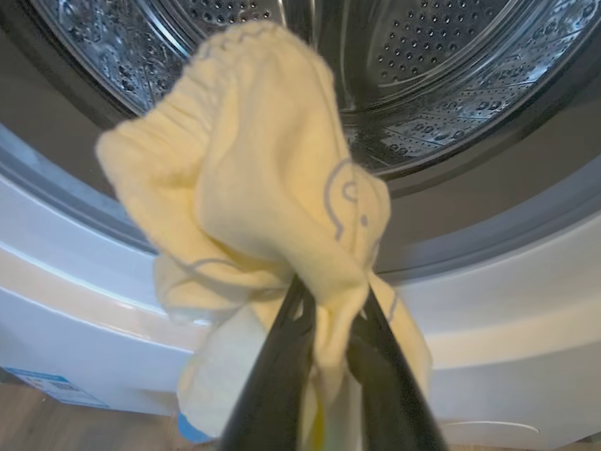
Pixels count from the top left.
Find the depth of the spot at (136,253). Roughly is fine.
Answer: Relative to the camera, the spot at (136,253) sits at a depth of 21 cm.
Which is closer: the spot at (94,306), the spot at (51,133)?
Answer: From the camera's viewpoint, the closer of the spot at (94,306) and the spot at (51,133) is the spot at (51,133).
Is the spot at (101,404) nearer the camera than the spot at (471,194), or is it the reverse?
Answer: When the spot at (101,404) and the spot at (471,194) are compared by distance to the camera, the closer is the spot at (471,194).
Not the pixel distance, the real one: how far is the spot at (101,404) from the spot at (136,253)? Roughly is fine.
Answer: The straight-line distance between the spot at (101,404) and the spot at (136,253) is 31 cm.
Could you estimate how far the spot at (57,196) is from the camera? Roughly is fine.
Answer: The distance between the lens and the spot at (57,196) is 19 cm.
How far is the spot at (57,196) to the spot at (75,113)? Roughly is fine.
Answer: The Euclidean distance from the spot at (57,196) to the spot at (75,113) measures 5 cm.
